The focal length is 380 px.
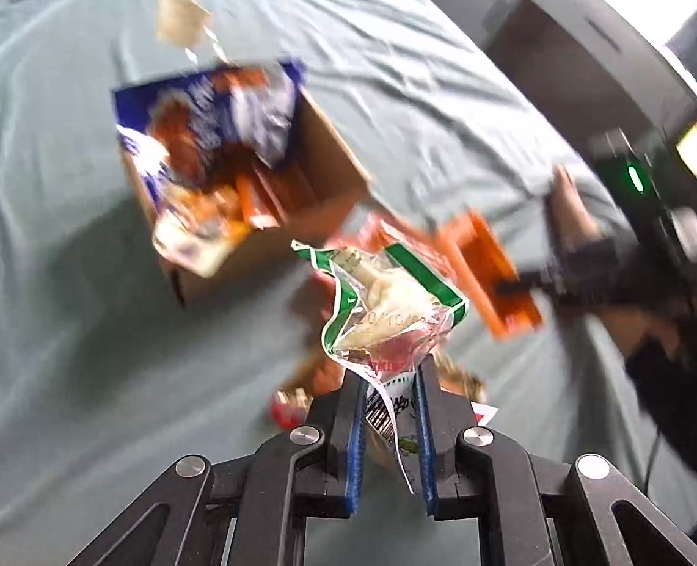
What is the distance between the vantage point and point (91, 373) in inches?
9.47

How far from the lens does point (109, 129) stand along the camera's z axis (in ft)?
1.06

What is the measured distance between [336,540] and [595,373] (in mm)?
370

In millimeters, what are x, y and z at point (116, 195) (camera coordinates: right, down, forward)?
(-222, -78, 302)

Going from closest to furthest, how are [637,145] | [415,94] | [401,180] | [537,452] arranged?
[537,452], [401,180], [415,94], [637,145]

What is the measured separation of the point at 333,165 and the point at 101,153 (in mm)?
244

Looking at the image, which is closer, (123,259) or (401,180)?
(123,259)

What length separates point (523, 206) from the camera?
1.558ft

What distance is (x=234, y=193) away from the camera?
0.34m

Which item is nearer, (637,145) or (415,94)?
(415,94)

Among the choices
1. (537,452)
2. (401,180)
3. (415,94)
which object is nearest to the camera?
(537,452)

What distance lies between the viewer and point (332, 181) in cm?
33.5

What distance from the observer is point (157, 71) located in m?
0.37

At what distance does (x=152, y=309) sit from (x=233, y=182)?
0.467ft

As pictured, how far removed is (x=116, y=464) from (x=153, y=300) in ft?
0.45

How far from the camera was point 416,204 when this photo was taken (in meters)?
0.41

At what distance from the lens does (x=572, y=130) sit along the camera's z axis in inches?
39.77

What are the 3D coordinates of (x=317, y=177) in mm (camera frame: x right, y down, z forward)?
(-31, -101, 353)

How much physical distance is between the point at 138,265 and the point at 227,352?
10.8 cm

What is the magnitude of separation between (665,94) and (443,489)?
3.982 ft

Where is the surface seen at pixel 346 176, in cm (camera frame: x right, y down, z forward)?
(-0.3, -9.2, 31.7)

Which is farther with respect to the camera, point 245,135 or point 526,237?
point 526,237

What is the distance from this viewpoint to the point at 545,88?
3.311 ft
